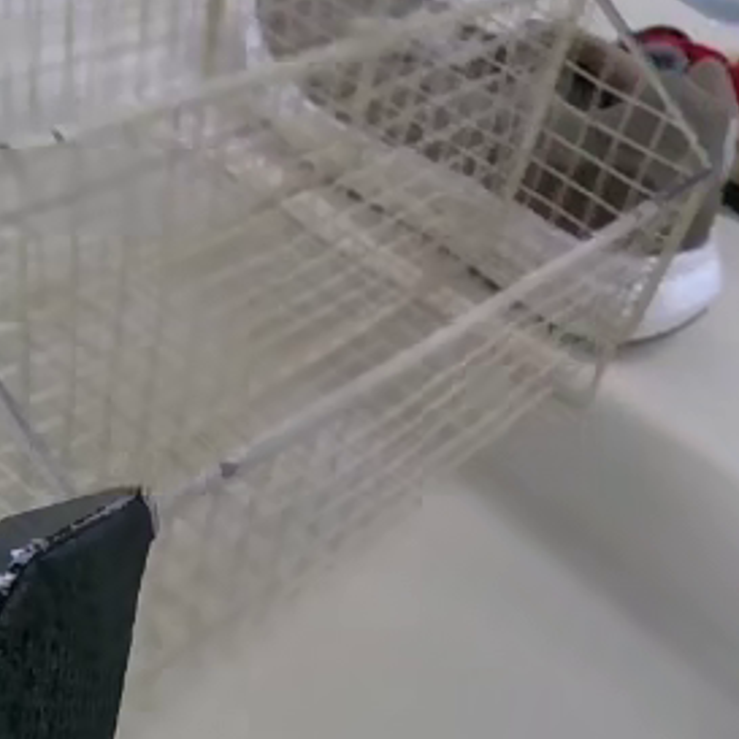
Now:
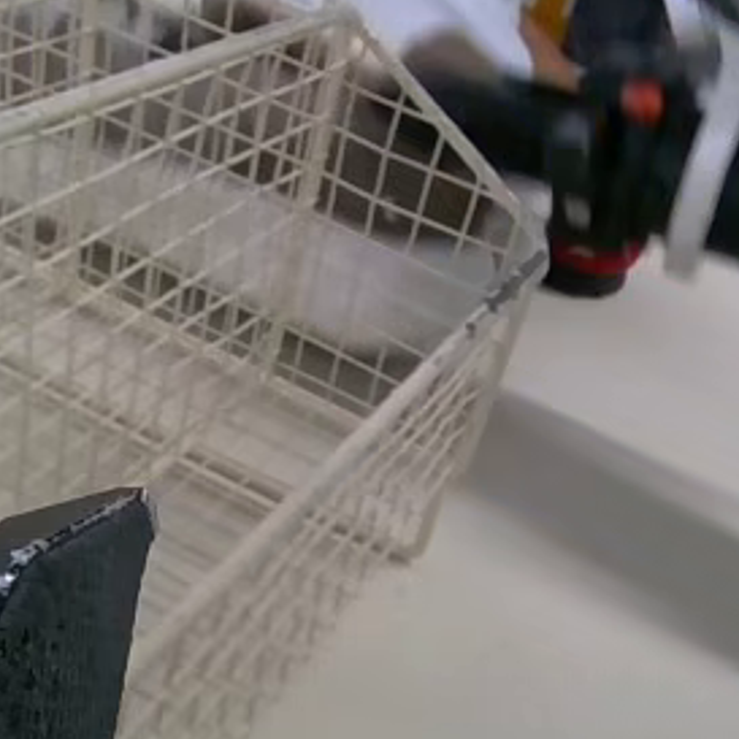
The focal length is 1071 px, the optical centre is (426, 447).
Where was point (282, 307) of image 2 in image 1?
[505, 192]
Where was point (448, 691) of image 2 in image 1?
[587, 498]
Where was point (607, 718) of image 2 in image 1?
[710, 541]
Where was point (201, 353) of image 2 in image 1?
[435, 224]
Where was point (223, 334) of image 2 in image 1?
[454, 211]
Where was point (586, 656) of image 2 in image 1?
[703, 496]
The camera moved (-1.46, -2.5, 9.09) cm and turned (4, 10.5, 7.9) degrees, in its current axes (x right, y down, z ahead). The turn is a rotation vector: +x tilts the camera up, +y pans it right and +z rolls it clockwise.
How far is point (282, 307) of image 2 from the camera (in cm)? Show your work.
Match in image 1: (505, 192)
Lens distortion: small
With the camera's turn undone = (505, 192) rotated by (-4, -10.5, -7.9) degrees = (278, 274)
Parallax in y = 274 - 307 = -33 px
Pixels from centre = 274 - 447 = -173 px
Depth = (focal length × move down - pixels from centre × move ahead) / parallax = (1071 × (-2.5) - (-173) × 9.09) / (-33) = (-2677.5 - (-1572.57)) / (-33) = -1104.93 / (-33) = 33.5 cm
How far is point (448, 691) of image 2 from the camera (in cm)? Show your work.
Match in image 1: (587, 498)
Lens distortion: small
With the camera's turn undone = (587, 498) rotated by (-4, -10.5, -7.9) degrees = (401, 563)
Parallax in y = 563 - 691 = -128 px
Pixels from centre = 563 - 447 = 116 px
Depth = (focal length × move down - pixels from centre × move ahead) / parallax = (1071 × (-2.5) - 116 × 9.09) / (-128) = (-2677.5 - 1054.44) / (-128) = -3731.94 / (-128) = 29.2 cm
